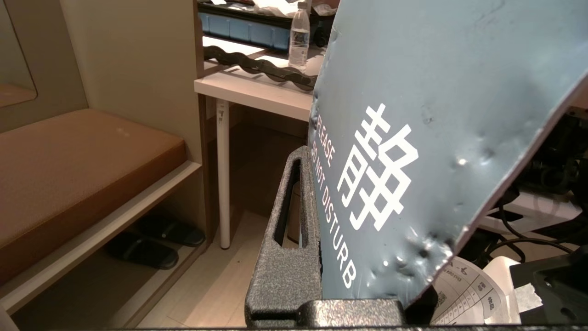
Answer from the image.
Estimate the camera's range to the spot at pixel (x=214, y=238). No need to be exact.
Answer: 128 cm
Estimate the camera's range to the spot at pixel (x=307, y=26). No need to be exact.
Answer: 91 cm
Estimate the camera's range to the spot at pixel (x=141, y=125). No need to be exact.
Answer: 100 cm
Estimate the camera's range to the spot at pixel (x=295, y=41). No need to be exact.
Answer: 92 cm
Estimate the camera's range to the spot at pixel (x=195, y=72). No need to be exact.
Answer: 84 cm
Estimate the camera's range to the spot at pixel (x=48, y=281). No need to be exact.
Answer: 59 cm
